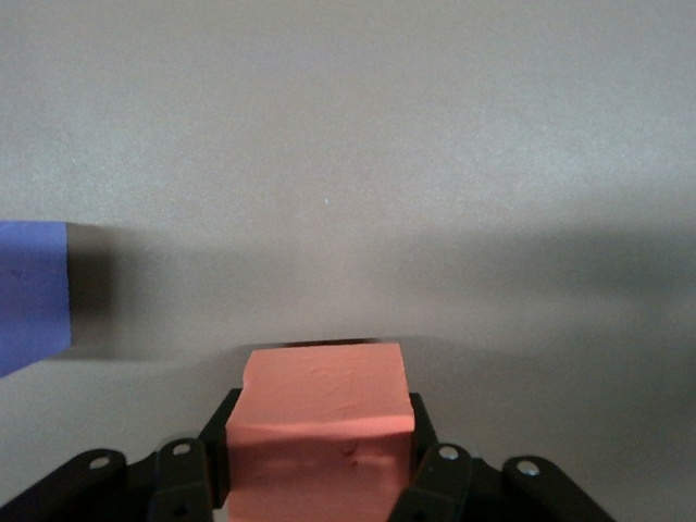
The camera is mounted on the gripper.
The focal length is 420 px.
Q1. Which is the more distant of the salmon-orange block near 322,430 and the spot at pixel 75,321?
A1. My answer is the spot at pixel 75,321.

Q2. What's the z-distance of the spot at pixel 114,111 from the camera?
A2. Roughly 18.3 cm from the viewpoint.

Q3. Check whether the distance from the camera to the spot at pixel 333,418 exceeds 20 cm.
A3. no

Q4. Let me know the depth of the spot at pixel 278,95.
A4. About 18.4 cm from the camera.

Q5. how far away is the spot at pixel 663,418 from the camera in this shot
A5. Depth: 20.6 cm.

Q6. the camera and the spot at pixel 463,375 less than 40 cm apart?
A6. yes

